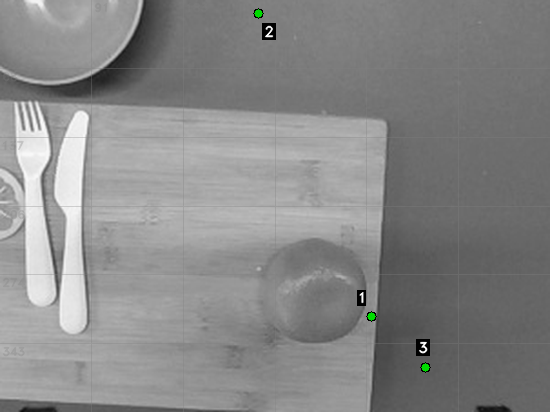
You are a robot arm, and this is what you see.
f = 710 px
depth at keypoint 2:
54 centimetres.
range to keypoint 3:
58 centimetres.
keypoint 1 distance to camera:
56 centimetres.
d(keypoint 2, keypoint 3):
31 centimetres.
